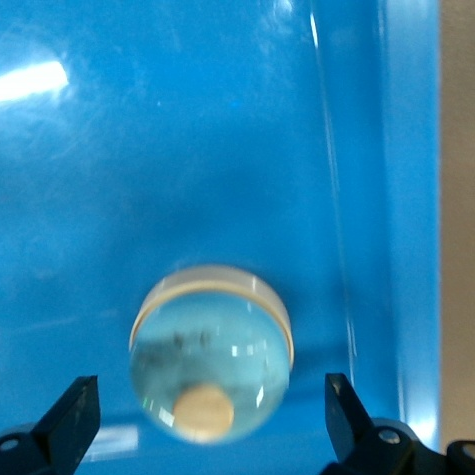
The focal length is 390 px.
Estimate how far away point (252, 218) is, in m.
0.143
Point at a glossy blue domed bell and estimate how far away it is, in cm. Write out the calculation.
Pixel: (212, 365)
Opposite edges: (212, 265), (212, 444)
Size in pixels = 444 − 265 = 179 px
Real size ≈ 6.2 cm
Distance = focal length × real size ÷ size in pixels = 390 × 6.2 ÷ 179 = 13.5 cm
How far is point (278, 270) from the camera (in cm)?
15.0
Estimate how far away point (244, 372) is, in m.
0.126
